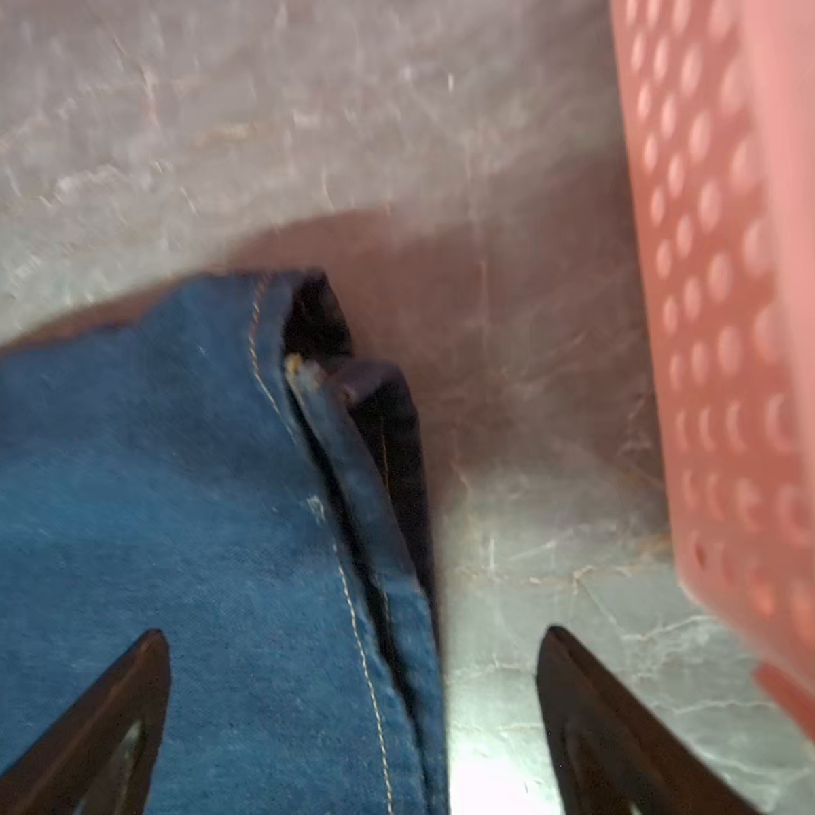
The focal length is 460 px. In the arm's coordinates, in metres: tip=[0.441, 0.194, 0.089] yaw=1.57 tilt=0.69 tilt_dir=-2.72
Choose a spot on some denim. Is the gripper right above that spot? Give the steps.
Denim: pixel (203, 400)
Spot straight below the gripper: (392, 594)
Gap right in the image ~ -0.060 m
Gap up in the image ~ 0.058 m
Image right, in the arm's axes = (cos(yaw), sin(yaw)) = (cos(1.57), sin(1.57)) = (0.001, 1.000)
Image up, in the arm's axes = (-sin(yaw), cos(yaw)) = (-1.000, 0.001)
Move = gap right * image right + gap up * image up = -0.060 * (0.001, 1.000) + 0.058 * (-1.000, 0.001) = (-0.058, -0.060) m
Target = tip + move = (0.441, 0.194) + (-0.058, -0.060) = (0.383, 0.134) m
Distance to move = sqrt((-0.058)**2 + (-0.060)**2) = 0.083 m
Lined up (within 0.02 m)? 0.083 >= 0.02, so no
